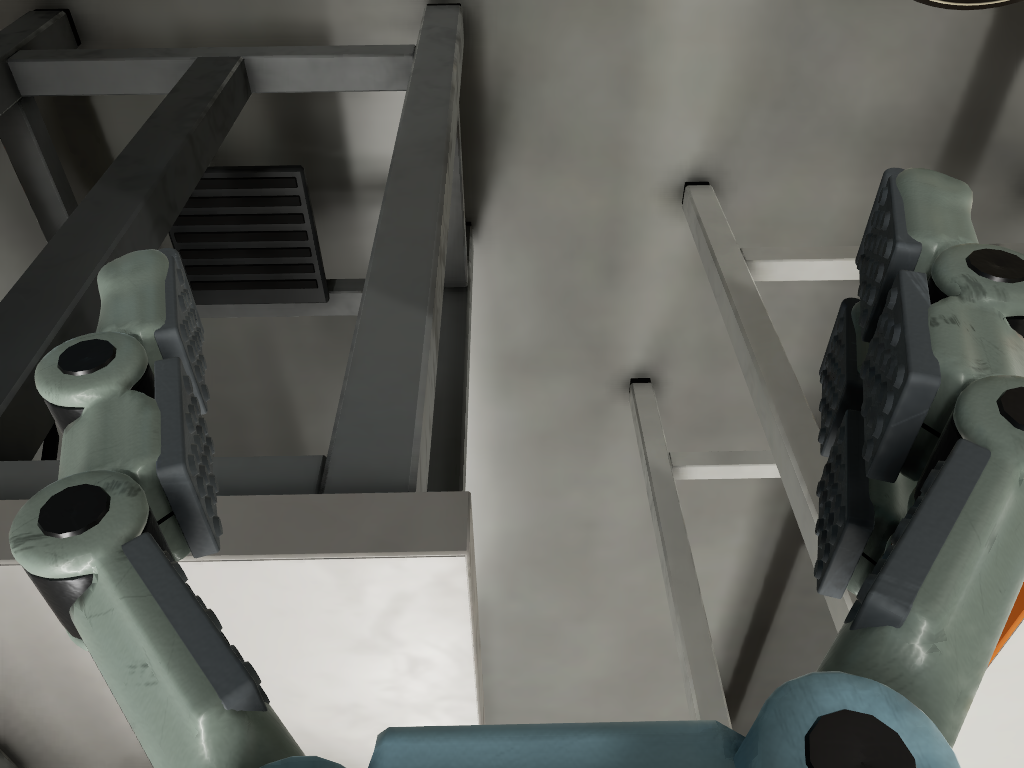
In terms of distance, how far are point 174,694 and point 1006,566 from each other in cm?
8.2

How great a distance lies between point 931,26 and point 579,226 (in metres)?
0.465

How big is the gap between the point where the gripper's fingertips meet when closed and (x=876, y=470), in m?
0.069

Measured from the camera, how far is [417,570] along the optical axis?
30.3 cm

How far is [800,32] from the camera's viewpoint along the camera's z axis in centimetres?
90.8

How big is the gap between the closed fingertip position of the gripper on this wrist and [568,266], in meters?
0.979

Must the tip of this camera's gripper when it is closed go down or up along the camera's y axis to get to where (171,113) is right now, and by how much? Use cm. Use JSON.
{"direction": "up", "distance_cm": 20.5}

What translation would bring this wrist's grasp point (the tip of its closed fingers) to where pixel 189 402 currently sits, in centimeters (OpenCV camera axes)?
(-4.8, 2.1, -3.0)

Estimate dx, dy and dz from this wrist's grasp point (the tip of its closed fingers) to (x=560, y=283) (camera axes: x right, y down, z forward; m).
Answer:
(0.067, -0.125, 0.984)

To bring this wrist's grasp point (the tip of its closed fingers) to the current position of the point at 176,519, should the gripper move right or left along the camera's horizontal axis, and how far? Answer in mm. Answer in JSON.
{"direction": "left", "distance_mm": 46}

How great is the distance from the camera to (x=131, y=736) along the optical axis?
0.389 meters

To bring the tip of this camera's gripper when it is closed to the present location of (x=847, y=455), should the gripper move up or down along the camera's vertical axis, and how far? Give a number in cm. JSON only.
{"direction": "down", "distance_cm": 2.9}

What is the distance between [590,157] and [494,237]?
0.168m

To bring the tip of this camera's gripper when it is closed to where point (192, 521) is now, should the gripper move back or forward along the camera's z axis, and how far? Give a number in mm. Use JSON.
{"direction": "back", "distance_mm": 40}

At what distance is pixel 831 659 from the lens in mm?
71

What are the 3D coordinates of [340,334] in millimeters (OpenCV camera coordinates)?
(-256, -74, 1181)

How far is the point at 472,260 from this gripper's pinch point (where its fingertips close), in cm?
89.5

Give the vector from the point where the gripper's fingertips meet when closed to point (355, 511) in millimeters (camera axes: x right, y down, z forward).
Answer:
(-63, 69, 169)

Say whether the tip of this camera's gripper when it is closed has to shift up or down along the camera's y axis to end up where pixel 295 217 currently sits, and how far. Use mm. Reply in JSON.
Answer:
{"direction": "up", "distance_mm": 160}

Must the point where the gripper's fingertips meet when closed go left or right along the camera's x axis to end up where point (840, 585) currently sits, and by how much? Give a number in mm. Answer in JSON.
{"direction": "right", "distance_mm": 47}
